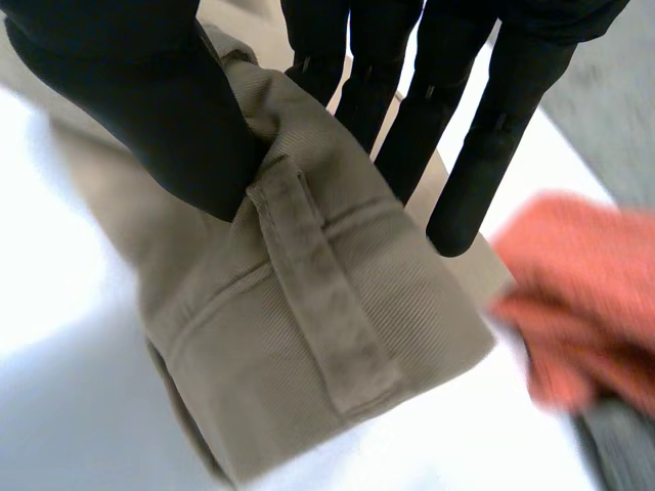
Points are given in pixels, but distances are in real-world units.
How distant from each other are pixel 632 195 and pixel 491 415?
0.487 m

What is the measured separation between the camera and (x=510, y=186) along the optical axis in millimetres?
419

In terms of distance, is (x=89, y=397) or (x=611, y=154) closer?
(x=89, y=397)

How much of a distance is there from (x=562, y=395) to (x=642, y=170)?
44.5 cm

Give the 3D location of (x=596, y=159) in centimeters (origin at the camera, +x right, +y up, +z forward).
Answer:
(40.1, 12.3, 58.8)

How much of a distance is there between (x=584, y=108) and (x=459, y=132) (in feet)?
0.980

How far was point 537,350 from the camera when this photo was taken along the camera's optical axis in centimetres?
28.5

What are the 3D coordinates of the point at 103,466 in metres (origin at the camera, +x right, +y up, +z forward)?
(-0.091, -0.093, 0.165)

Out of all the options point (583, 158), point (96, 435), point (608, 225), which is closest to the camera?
point (96, 435)

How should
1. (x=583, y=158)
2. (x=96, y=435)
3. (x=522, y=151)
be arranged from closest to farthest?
(x=96, y=435), (x=522, y=151), (x=583, y=158)

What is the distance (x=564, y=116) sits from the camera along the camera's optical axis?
1.963 feet

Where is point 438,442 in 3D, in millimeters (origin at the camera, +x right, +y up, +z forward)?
(70, -123, 245)

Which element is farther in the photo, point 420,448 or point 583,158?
point 583,158

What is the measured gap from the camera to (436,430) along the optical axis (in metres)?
0.247

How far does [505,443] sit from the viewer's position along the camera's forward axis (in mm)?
264

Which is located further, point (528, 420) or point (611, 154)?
point (611, 154)

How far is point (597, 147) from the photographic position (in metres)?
0.583

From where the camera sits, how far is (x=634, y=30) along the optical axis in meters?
0.513

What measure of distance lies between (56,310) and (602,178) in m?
0.685

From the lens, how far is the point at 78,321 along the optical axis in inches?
6.92

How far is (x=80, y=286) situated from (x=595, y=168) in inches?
26.42

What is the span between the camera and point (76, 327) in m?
0.175

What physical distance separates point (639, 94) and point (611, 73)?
0.045 m
